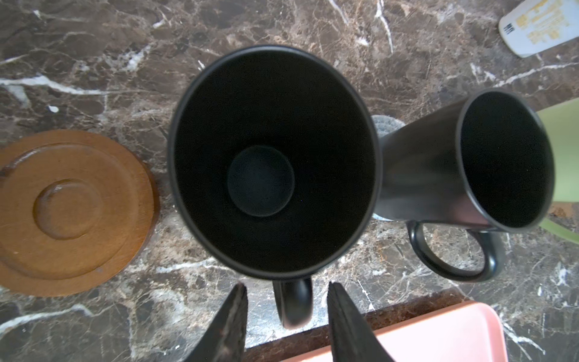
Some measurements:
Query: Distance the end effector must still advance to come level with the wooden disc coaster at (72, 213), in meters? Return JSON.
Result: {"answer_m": 0.058}
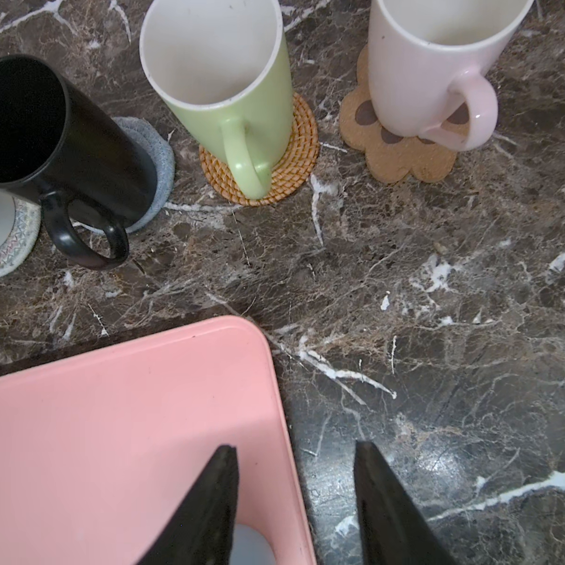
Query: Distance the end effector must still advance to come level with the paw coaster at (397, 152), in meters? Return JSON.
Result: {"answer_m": 0.215}
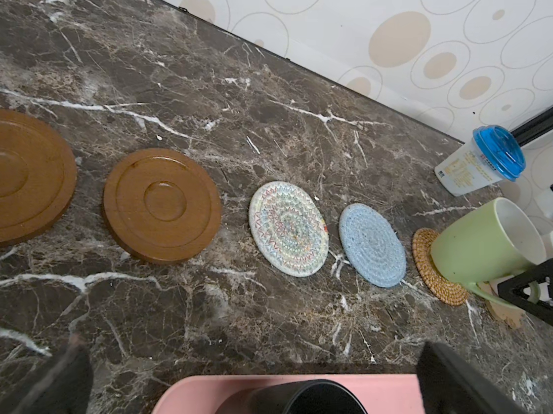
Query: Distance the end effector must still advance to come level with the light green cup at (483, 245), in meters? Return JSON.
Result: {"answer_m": 0.255}
